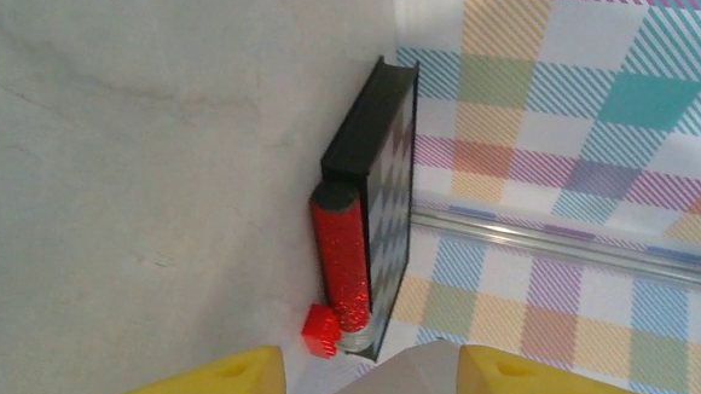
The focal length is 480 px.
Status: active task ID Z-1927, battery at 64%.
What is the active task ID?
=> The active task ID is Z-1927.
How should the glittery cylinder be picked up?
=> Grip it gently around the middle of its body, since it could roll or slip.
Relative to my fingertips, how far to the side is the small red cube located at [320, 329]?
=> left 4.3 cm
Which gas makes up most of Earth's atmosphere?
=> Nitrogen
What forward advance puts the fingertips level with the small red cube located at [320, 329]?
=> 27.5 cm
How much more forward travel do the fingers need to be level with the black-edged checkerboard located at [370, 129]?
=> 34.4 cm
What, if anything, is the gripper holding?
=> The gripper does not appear to be holding anything.
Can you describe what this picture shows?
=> A red glittery cylinder with a dark end and a small red cube sit beside a black-edged checkered board, between a pale grey surface and a colourful plaid-patterned one, with yellow gripper fingers at the edge.
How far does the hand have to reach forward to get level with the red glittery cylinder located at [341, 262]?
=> 28.8 cm
